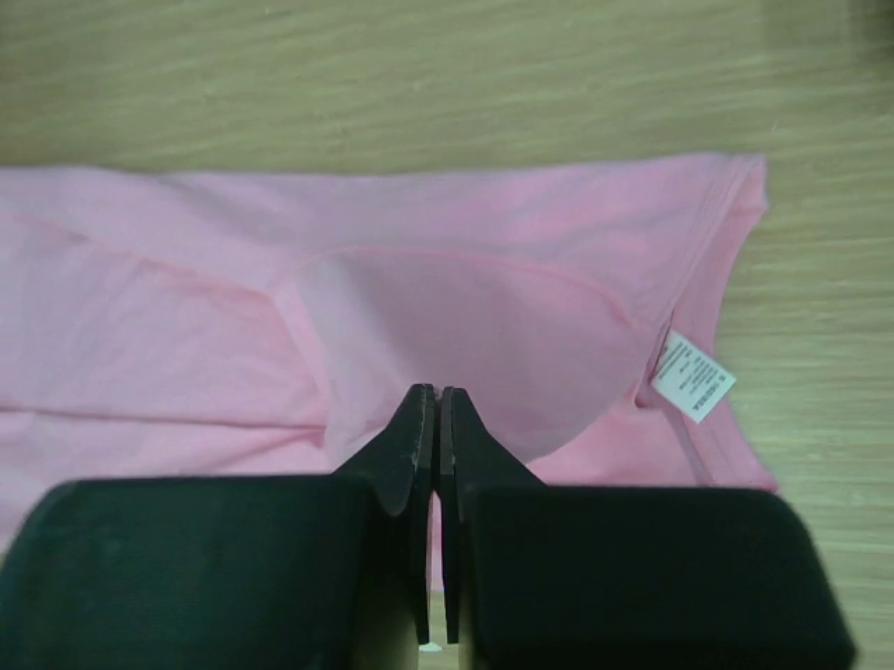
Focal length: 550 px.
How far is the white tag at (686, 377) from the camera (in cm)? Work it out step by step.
Physical span ≈ 3.7 cm
Opposite edges: (659, 356), (718, 401)
Span in the image = √((718 - 659)² + (401 - 356)²) = 74 px
Distance from the camera = focal length · physical span / span in the image = 550 · 3.7 / 74 = 27.5 cm
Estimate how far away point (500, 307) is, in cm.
31.6
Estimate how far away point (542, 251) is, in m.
0.315
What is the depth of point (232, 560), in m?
0.032
